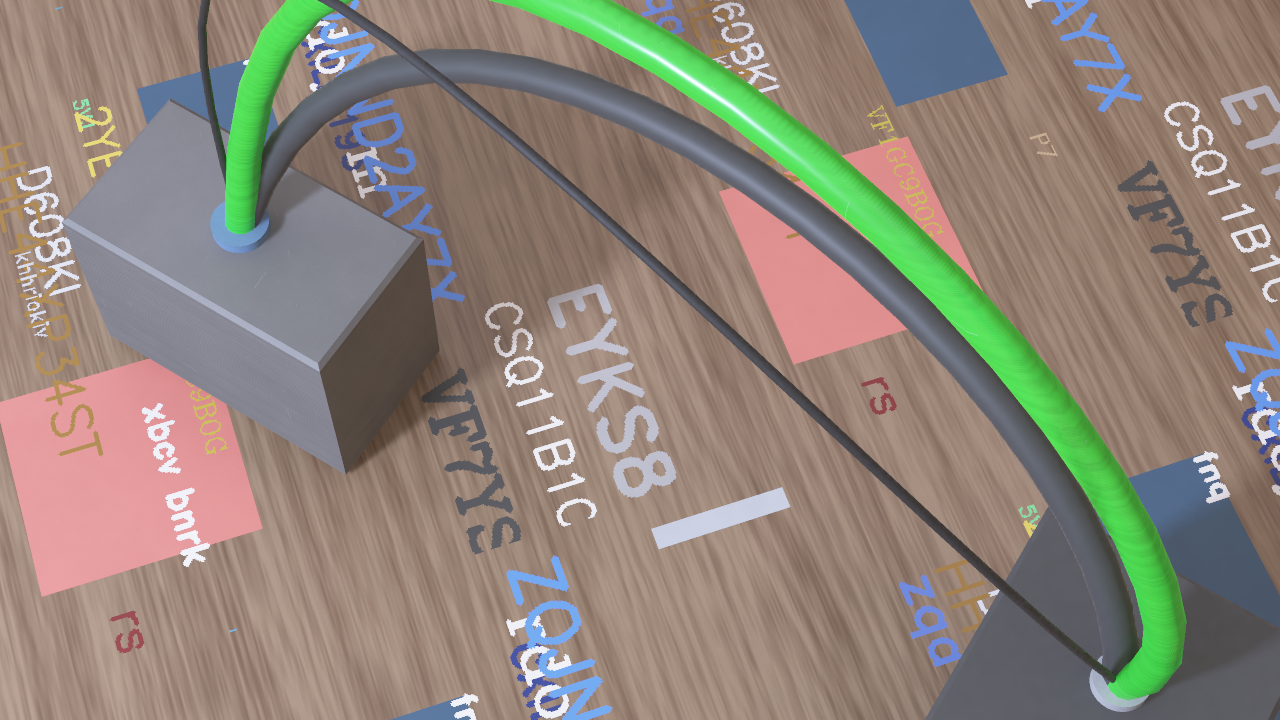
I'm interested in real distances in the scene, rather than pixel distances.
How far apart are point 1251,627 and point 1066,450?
0.507 feet

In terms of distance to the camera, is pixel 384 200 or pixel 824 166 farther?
pixel 384 200

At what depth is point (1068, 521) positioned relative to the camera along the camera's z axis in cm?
69.0

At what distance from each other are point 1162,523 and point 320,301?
364 millimetres

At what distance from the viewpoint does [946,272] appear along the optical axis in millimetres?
622

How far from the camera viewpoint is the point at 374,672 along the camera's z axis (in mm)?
873

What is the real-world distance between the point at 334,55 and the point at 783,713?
380 mm

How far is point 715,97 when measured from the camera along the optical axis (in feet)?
2.060

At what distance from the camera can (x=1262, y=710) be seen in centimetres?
73.2

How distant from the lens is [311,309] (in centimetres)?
83.8

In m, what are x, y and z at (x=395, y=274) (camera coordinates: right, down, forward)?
(-0.096, -0.034, 0.848)

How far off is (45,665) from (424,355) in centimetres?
20.2

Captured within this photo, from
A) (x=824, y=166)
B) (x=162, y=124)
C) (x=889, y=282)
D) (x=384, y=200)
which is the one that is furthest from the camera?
(x=384, y=200)

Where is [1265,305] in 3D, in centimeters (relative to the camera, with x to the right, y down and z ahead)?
(27.9, -2.4, 95.8)

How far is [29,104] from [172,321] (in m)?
0.184

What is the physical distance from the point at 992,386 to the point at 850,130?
0.339 metres

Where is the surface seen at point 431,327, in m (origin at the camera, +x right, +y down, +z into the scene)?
(-0.089, -0.014, 0.915)

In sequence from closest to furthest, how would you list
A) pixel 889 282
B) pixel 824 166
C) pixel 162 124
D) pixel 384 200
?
1. pixel 824 166
2. pixel 889 282
3. pixel 162 124
4. pixel 384 200

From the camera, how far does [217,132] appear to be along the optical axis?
2.646 feet

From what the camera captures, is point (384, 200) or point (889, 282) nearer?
point (889, 282)

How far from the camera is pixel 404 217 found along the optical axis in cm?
97.3

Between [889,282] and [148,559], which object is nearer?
[889,282]

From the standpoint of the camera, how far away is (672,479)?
3.001ft
